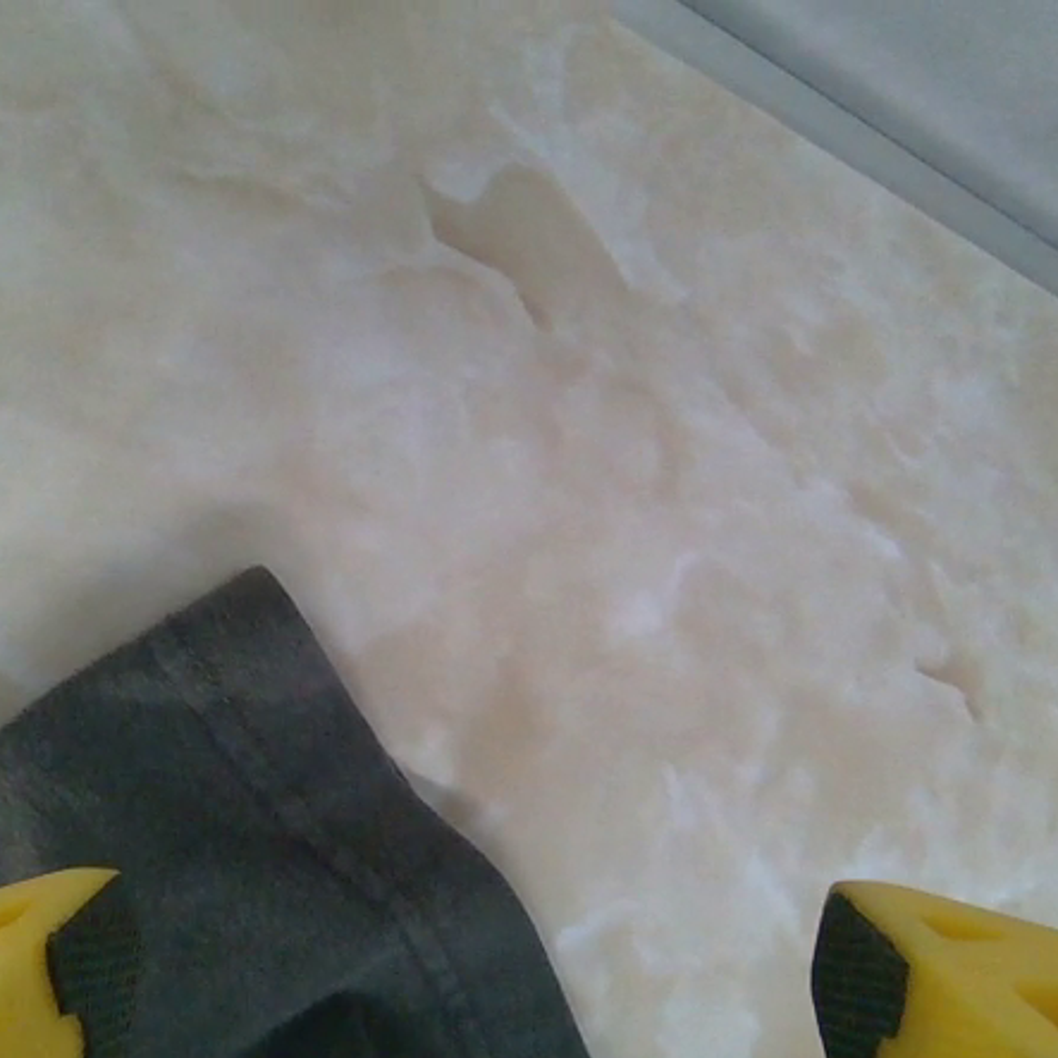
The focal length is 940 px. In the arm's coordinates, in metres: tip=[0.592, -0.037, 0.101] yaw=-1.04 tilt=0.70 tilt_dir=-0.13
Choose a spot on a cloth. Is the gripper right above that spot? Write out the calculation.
Cloth: pixel (349, 985)
Where the gripper would land: (278, 814)
Error right in the picture ≈ 0.014 m
Error up in the picture ≈ -0.030 m
Picture right, in the arm's axes = (cos(yaw), sin(yaw)) = (cos(-1.04), sin(-1.04)) = (0.506, -0.862)
Picture up, in the arm's axes = (-sin(yaw), cos(yaw)) = (0.862, 0.506)
Move = error right × picture right + error up × picture up = 0.014 × (0.506, -0.862) + (-0.030) × (0.862, 0.506) = (-0.019, -0.027) m
Target = tip + move = (0.592, -0.037) + (-0.019, -0.027) = (0.573, -0.064) m
Distance to move = √((-0.019)² + (-0.027)²) = 0.033 m
Lined up (within 0.02 m)? 0.033 ≥ 0.02, so no
